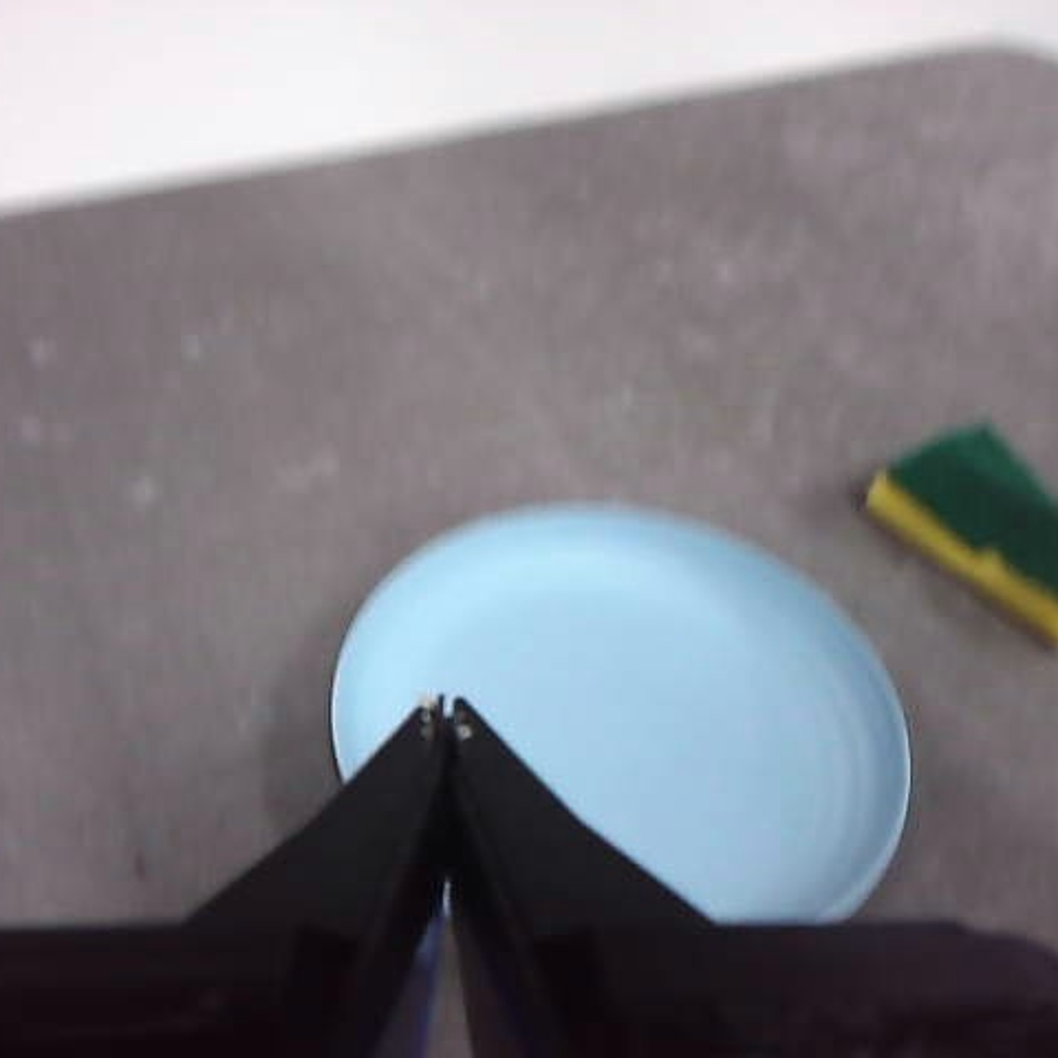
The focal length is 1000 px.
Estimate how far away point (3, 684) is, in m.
0.393
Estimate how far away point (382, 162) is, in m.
0.766
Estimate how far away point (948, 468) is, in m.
0.450
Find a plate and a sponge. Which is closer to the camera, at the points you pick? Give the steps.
Plate: at (684, 688), depth ~ 39.0 cm
Sponge: at (959, 497), depth ~ 44.3 cm
Comparison: 39.0 < 44.3
Closer: plate
